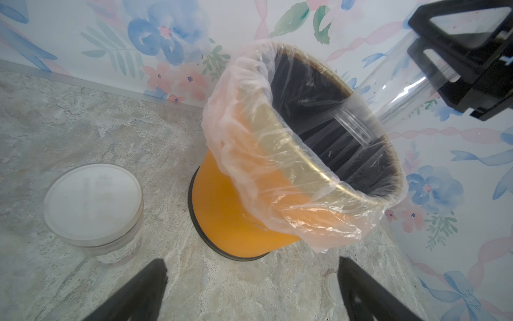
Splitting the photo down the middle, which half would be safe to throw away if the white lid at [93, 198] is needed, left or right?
Right.

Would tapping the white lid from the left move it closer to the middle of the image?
Yes.

